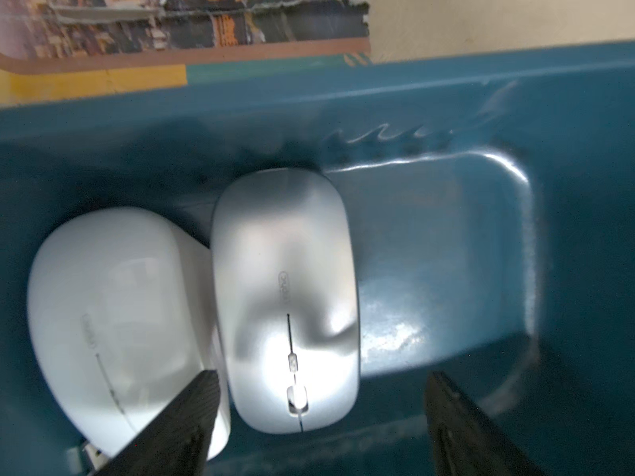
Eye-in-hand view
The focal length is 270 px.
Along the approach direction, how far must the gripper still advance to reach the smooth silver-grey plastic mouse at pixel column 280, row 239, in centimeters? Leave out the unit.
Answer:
2.3
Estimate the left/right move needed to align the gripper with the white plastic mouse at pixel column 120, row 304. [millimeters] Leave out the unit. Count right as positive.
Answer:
-65
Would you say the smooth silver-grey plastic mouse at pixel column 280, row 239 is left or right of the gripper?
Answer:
left
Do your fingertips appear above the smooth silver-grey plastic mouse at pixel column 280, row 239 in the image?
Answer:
no
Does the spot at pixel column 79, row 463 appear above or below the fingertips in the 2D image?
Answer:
below
